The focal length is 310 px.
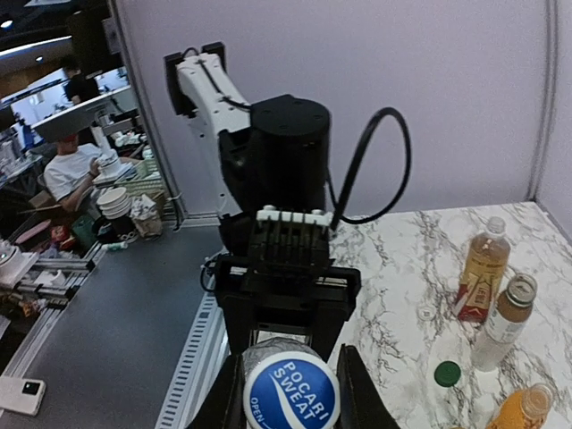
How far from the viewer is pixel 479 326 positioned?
41.3 centimetres

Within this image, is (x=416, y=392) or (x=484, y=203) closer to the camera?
(x=416, y=392)

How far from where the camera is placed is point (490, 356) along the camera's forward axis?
1.067ft

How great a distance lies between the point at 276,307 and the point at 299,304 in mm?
15

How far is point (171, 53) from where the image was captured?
2.045 feet

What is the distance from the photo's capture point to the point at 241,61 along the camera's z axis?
623 millimetres

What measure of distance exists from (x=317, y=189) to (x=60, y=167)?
191.7 cm

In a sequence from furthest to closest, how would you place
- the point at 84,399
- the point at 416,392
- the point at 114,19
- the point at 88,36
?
the point at 88,36, the point at 114,19, the point at 84,399, the point at 416,392

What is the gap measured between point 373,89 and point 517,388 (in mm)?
633

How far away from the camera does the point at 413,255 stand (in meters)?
0.59

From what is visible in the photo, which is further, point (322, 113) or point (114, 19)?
point (114, 19)

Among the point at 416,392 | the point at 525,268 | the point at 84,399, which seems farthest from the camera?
the point at 525,268

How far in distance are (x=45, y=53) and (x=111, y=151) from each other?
4258 millimetres

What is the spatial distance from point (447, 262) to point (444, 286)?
6.8cm

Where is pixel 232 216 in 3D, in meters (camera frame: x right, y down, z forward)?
(-0.081, 0.008, 0.546)

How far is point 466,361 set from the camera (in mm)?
369

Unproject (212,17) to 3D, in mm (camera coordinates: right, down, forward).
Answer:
(-144, -426, 572)

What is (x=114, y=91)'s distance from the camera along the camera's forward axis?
2.578ft

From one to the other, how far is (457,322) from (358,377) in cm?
47.2

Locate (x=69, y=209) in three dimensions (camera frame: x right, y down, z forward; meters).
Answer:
(-1.234, -0.016, 1.537)

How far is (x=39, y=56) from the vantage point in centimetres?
338.3

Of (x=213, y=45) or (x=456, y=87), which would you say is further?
(x=456, y=87)

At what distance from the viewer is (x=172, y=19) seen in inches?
22.77
